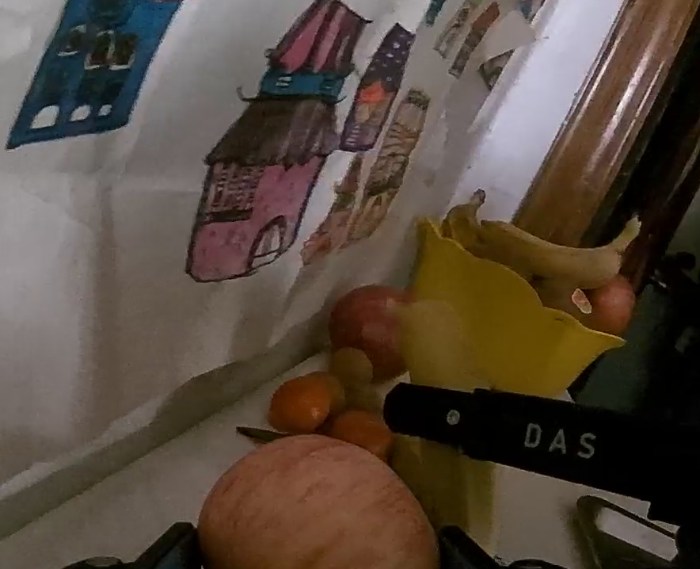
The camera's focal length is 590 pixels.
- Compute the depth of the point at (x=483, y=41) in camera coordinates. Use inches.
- It's about 15.9 inches away.
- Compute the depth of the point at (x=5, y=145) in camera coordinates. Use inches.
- It's about 4.3 inches away.
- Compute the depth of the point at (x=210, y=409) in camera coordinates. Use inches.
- It's about 10.9 inches away.
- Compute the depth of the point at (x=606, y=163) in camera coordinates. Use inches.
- It's about 24.0 inches away.
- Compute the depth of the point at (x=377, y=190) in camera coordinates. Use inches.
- It's about 13.8 inches away.
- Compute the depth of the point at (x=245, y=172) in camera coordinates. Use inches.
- It's about 8.1 inches away.
